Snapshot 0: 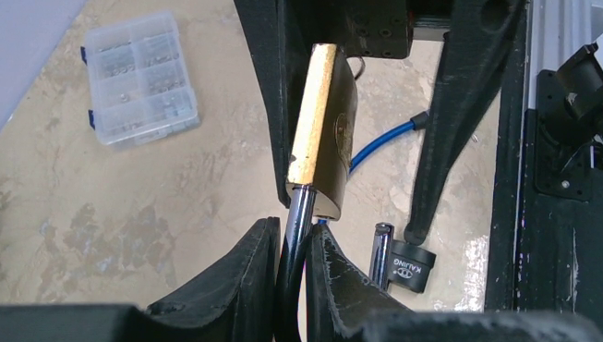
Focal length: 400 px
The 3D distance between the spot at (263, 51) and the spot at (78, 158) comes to 21 inches.
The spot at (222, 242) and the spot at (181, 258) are 2 inches apart.
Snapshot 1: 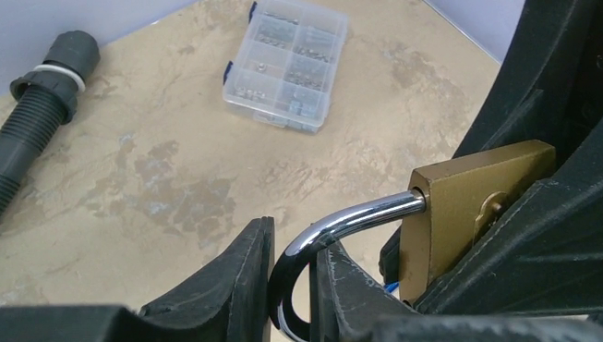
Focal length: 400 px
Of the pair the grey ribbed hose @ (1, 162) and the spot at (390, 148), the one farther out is the spot at (390, 148).
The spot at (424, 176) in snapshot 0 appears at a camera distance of 5 inches.
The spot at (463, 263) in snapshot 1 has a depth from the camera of 5 inches.
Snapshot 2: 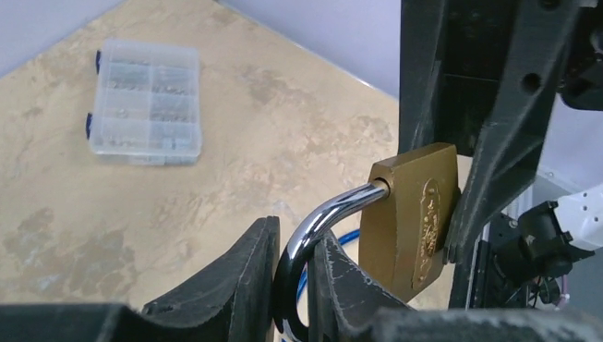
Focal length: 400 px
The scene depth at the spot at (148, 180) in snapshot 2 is 21 inches.
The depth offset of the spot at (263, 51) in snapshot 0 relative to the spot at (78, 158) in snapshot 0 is -17 inches.
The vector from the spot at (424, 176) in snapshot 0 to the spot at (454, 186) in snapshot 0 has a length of 17 inches.
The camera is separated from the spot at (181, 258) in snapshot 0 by 20 inches.
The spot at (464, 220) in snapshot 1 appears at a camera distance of 5 inches.
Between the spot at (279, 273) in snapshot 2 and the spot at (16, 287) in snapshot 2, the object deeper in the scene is the spot at (16, 287) in snapshot 2.
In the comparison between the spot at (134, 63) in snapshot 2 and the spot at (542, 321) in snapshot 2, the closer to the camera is the spot at (542, 321) in snapshot 2.
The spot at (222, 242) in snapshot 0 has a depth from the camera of 20 inches.
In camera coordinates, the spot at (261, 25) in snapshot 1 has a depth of 22 inches.
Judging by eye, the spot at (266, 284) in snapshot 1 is 4 inches from the camera.
